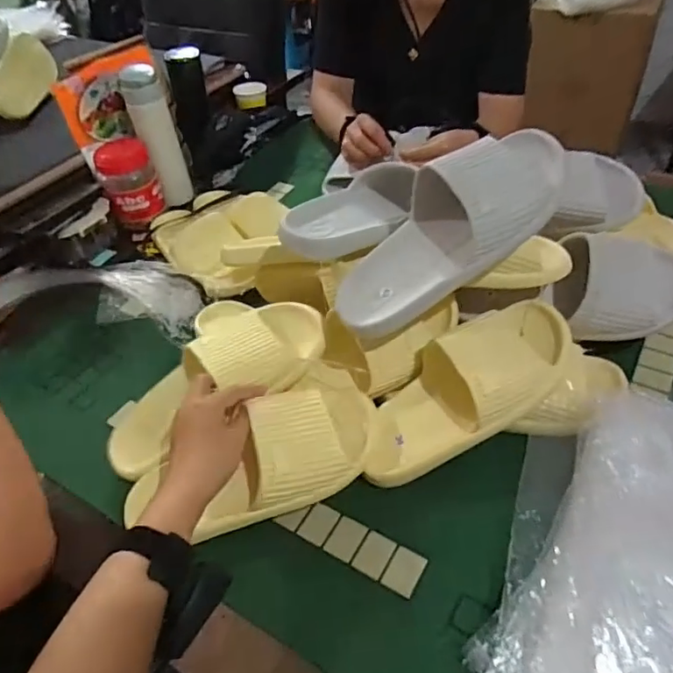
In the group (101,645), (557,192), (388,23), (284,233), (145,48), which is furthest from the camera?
(388,23)

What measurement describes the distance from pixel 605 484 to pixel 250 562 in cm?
33.5

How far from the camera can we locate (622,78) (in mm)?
1760

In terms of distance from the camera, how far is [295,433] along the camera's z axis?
519 millimetres

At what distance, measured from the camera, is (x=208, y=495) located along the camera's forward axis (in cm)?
44.8

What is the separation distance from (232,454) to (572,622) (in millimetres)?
298

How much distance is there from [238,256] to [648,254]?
0.468 meters

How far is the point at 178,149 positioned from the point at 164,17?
0.801m

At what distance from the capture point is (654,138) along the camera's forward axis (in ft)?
6.385

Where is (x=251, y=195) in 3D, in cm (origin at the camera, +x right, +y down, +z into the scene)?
(-13.7, -22.5, 87.3)

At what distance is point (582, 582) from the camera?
42.5 centimetres

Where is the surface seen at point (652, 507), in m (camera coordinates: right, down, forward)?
(0.268, 0.145, 0.463)

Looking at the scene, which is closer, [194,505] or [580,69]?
[194,505]

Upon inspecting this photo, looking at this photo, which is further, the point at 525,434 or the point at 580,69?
the point at 580,69

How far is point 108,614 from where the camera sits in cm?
33.8

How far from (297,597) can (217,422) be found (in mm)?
197

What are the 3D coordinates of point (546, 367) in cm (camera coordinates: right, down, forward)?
(20.2, 3.0, 52.4)

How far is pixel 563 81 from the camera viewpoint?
180.0 centimetres

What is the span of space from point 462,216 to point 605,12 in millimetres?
1594

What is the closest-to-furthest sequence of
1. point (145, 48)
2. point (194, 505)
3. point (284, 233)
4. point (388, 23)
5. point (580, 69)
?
point (194, 505) → point (284, 233) → point (145, 48) → point (388, 23) → point (580, 69)

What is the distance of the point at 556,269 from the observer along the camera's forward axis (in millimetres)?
564

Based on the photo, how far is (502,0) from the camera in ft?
3.324

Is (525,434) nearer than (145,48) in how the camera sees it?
Yes
